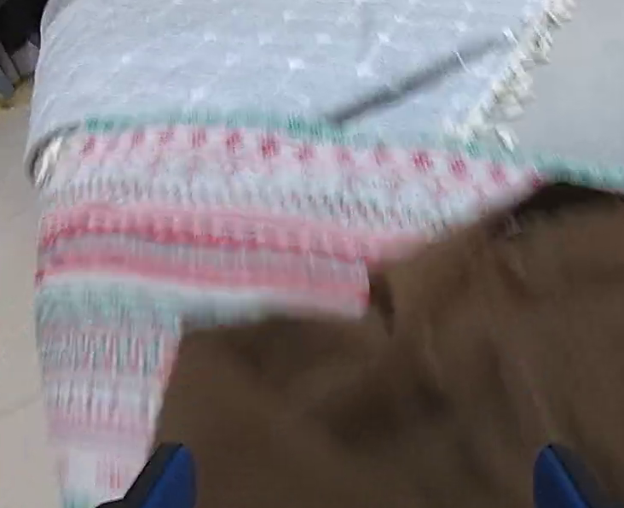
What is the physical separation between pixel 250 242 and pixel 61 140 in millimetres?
252

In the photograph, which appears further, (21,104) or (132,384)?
(21,104)

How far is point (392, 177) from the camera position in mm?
334

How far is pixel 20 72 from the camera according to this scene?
157.3 centimetres

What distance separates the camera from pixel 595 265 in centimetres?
23.6

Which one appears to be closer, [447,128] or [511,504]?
[511,504]

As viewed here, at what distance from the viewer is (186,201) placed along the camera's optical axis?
342 millimetres

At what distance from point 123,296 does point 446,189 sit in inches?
8.13

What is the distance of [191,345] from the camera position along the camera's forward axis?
0.233 metres

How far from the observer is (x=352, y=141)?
1.200ft

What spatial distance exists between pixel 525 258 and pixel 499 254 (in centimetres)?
1.3

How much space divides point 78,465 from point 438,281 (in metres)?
0.197

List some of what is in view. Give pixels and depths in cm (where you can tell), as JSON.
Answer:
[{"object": "large brown coat", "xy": [511, 405]}, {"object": "light blue fringed throw", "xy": [297, 9], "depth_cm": 58.5}]

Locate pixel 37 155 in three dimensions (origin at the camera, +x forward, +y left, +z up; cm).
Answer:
(44.9, 26.3, 10.0)

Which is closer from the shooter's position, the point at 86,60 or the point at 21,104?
the point at 86,60

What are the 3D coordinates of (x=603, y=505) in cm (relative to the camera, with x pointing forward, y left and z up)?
(7.6, -5.2, -4.4)

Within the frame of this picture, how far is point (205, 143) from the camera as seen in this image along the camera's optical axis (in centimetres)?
38.1

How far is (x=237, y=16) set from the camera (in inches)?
23.59
